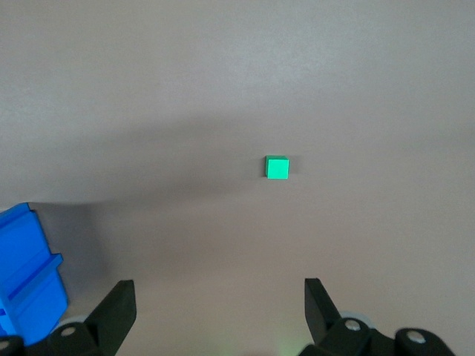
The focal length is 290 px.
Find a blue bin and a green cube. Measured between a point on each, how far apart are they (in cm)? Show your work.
Blue bin: pixel (30, 278), depth ≈ 49.6 cm
Green cube: pixel (276, 167), depth ≈ 49.6 cm
Difference across the image ≈ 47.1 cm
Depth difference = 49.6 − 49.6 = 0.0 cm
Distance = √(difference across the image² + depth difference²) = √(47.1² + 0.0²) = 47.1 cm
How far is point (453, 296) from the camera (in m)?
0.629
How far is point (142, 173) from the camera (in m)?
0.528
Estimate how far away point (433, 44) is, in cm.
47.3
